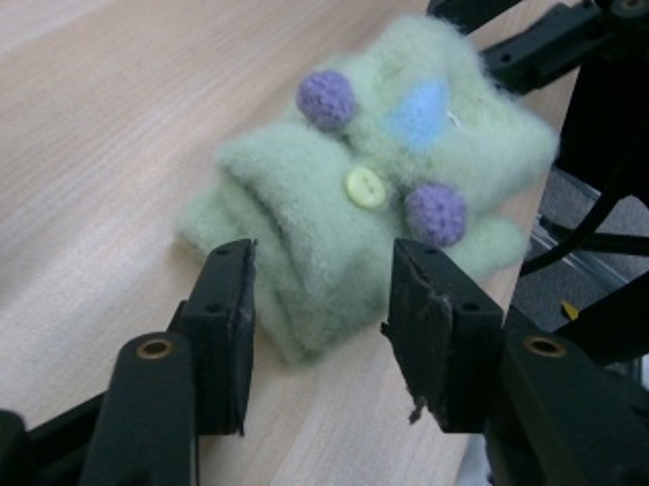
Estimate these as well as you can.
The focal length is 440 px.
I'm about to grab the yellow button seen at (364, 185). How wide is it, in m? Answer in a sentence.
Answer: The breadth of the yellow button seen at (364, 185) is about 0.012 m.
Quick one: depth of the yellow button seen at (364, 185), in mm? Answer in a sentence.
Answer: Measured from the camera, the yellow button seen at (364, 185) is 119 mm away.
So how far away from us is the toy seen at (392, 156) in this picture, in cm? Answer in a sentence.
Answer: From the viewpoint of this photo, the toy seen at (392, 156) is 12.0 cm away.
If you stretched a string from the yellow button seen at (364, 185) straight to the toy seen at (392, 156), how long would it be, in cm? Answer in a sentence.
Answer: Going straight from the yellow button seen at (364, 185) to the toy seen at (392, 156) covers 1.1 cm.
